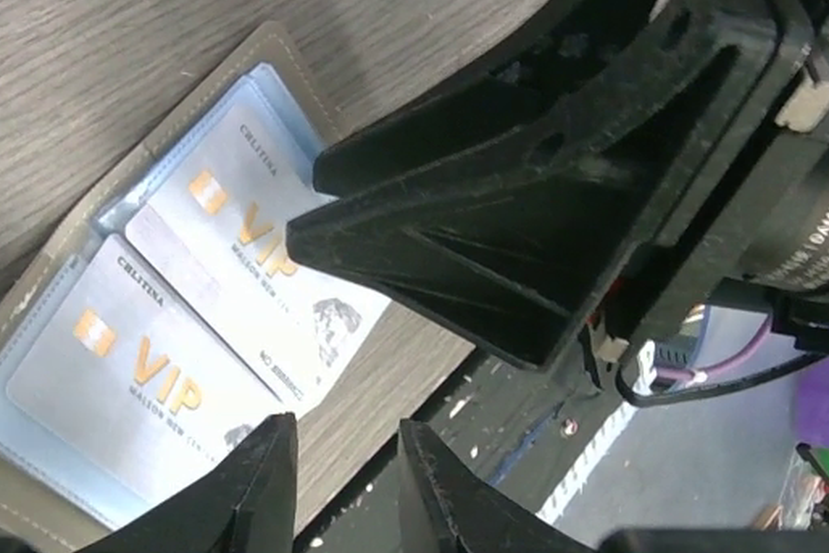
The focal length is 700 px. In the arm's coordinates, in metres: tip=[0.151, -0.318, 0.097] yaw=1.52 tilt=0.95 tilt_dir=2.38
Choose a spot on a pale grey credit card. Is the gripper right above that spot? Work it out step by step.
Pale grey credit card: pixel (131, 381)
Spot straight below the gripper: (174, 372)
Gap right in the image: about -0.013 m
Gap up in the image: about 0.000 m
Image right, in the arm's axes = (cos(yaw), sin(yaw)) = (cos(1.52), sin(1.52)) = (0.051, 0.999)
Image up, in the arm's axes = (-sin(yaw), cos(yaw)) = (-0.999, 0.051)
Move = gap right * image right + gap up * image up = -0.013 * (0.051, 0.999) + 0.000 * (-0.999, 0.051) = (-0.001, -0.013) m
Target = tip + move = (0.151, -0.318) + (-0.001, -0.013) = (0.150, -0.331) m
Distance to move = sqrt((-0.001)^2 + (-0.013)^2) = 0.013 m
Lined up (within 0.02 m)? 0.013 < 0.02, so yes
